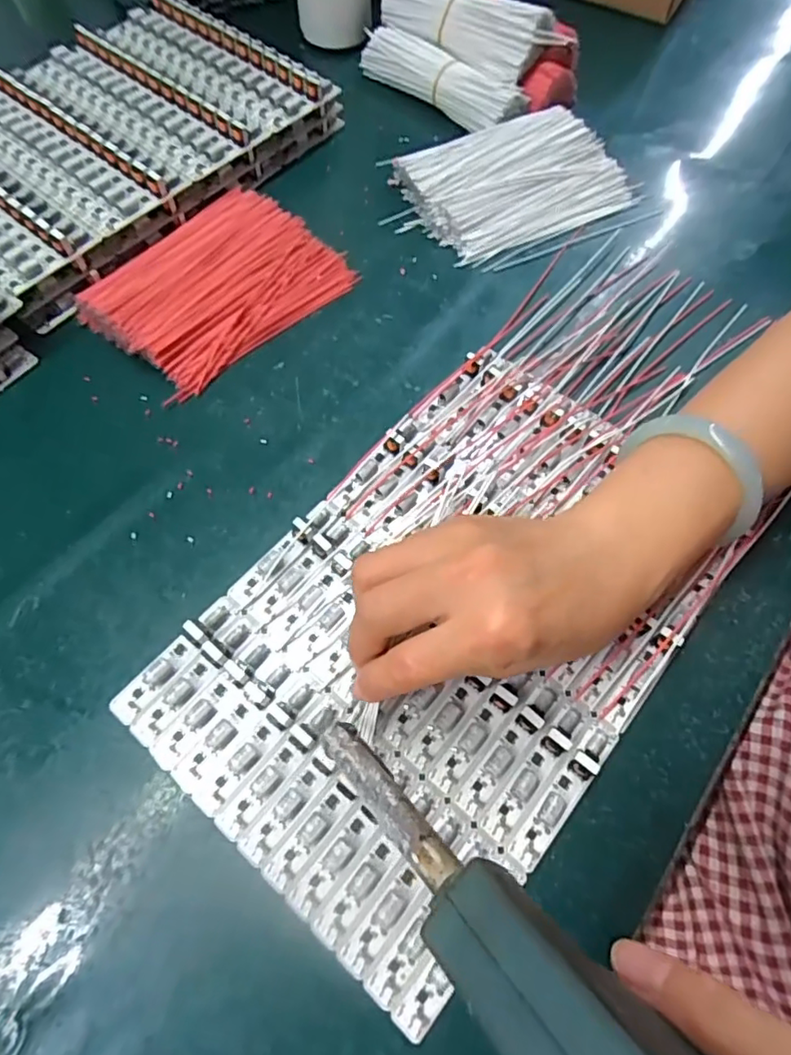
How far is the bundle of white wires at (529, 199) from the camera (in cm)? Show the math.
Opposite edges: (396, 233), (616, 160)
True span ≈ 17.0 cm
Span in pixels = √((616 − 396)² + (233 − 160)²) = 232 px
Focal length ≈ 580 px
Distance = focal length × true span / span in pixels = 580 × 17.0 / 232 = 42.5 cm
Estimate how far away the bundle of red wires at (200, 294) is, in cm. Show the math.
Opposite edges: (119, 348), (304, 222)
True span ≈ 14.8 cm
Span in pixels = √((304 − 119)² + (348 − 222)²) = 224 px
Distance = focal length × true span / span in pixels = 580 × 14.8 / 224 = 38.3 cm
